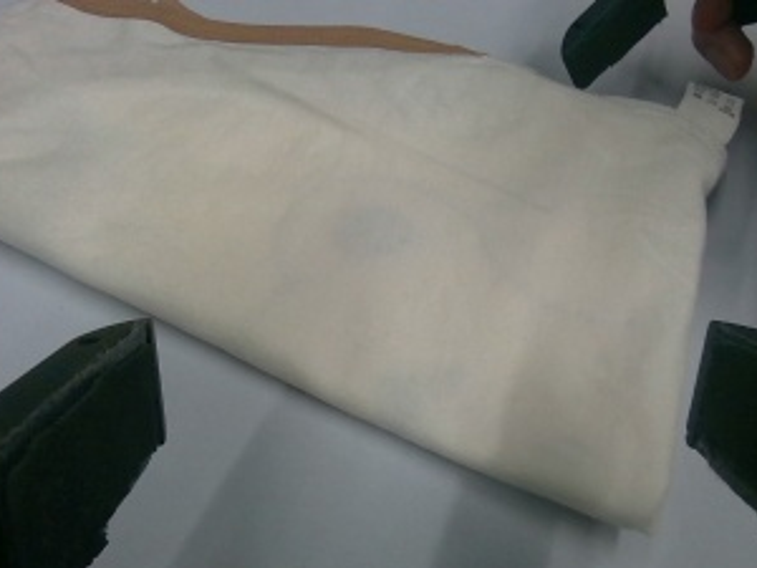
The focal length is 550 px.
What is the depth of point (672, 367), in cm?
13.5
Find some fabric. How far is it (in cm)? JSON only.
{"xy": [404, 220], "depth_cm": 16.1}
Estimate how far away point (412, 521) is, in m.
0.12
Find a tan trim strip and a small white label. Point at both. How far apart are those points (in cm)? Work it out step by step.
Tan trim strip: pixel (336, 36), depth ≈ 20.3 cm
Small white label: pixel (707, 107), depth ≈ 18.0 cm
Difference across the image ≈ 12.9 cm
Depth difference = 20.3 - 18.0 = 2.3 cm
Straight-line distance = √(difference across the image² + depth difference²) = √(12.9² + 2.3²) = 13.1 cm
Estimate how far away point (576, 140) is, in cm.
18.0
